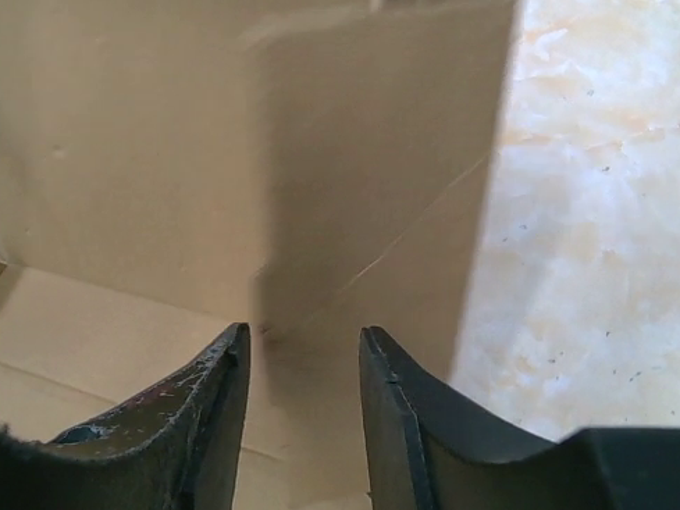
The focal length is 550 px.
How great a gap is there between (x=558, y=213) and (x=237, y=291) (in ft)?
0.556

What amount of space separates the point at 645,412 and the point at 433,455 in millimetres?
212

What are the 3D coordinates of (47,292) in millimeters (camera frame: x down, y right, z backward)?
(22, -170, -308)

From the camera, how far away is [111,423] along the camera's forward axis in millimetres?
78

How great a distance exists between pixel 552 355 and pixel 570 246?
0.058 m

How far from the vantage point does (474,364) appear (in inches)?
10.27

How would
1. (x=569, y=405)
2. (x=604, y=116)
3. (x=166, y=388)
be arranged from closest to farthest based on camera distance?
(x=166, y=388) < (x=569, y=405) < (x=604, y=116)

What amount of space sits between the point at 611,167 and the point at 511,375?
0.412 ft

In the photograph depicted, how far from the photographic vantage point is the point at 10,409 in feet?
0.928

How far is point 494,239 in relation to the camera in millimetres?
287

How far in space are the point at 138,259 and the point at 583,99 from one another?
0.259 m

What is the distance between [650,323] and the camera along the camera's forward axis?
25.6 cm

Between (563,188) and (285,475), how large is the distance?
0.203 metres

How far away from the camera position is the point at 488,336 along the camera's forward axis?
0.871ft

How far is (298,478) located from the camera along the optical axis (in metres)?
0.250

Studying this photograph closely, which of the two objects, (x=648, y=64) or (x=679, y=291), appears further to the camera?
(x=648, y=64)

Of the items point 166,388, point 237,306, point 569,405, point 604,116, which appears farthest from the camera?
point 604,116

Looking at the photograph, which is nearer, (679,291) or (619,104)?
(679,291)

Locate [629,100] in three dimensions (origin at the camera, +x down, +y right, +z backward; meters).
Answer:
(-0.085, 0.159, -0.309)

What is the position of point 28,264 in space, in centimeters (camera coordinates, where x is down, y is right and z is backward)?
(0.6, -18.4, -31.1)

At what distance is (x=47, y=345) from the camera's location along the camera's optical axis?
29.4 cm

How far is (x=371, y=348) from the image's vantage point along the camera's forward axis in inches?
5.07
